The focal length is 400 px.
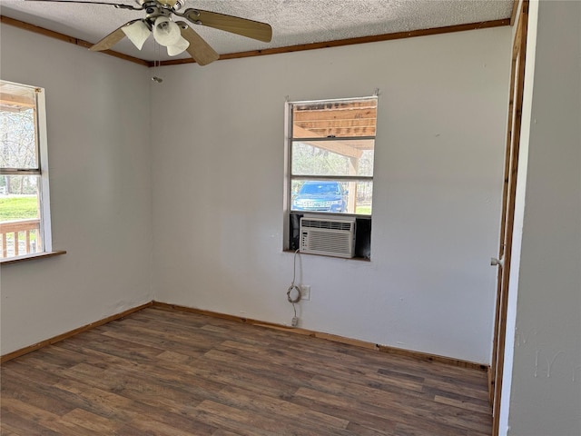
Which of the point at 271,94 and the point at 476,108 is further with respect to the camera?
the point at 271,94

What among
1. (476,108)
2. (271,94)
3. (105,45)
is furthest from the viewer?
(271,94)

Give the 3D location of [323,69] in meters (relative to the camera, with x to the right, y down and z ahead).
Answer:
(0.27, -1.20, 3.27)

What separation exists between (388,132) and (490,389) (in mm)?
1895

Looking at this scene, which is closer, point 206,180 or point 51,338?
point 51,338

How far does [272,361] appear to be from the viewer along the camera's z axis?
3025 mm

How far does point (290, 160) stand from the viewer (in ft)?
11.6

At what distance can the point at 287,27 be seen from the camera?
2.92m

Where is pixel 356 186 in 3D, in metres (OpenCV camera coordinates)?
(0.54, -0.26, 3.33)

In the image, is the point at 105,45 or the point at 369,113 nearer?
the point at 105,45

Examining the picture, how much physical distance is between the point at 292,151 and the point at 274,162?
19 centimetres

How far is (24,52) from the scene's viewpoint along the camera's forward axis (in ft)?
9.61

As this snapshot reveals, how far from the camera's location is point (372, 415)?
2.36 m

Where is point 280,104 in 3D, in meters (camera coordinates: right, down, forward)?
(-0.09, -0.98, 3.45)

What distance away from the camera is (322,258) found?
11.3 feet

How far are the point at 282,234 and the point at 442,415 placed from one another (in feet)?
6.00

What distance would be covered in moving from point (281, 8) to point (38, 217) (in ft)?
7.97

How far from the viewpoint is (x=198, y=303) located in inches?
157

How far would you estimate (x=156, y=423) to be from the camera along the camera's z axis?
2.24 m

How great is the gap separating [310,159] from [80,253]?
2136mm

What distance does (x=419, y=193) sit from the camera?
3027mm

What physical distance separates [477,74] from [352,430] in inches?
96.4

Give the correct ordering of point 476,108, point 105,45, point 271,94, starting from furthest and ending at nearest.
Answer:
point 271,94
point 476,108
point 105,45
